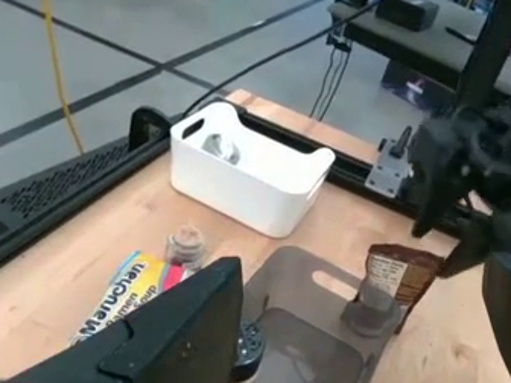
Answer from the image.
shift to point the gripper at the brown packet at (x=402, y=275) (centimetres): 7.8 right, then 20.2 down
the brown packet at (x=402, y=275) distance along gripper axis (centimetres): 34.1
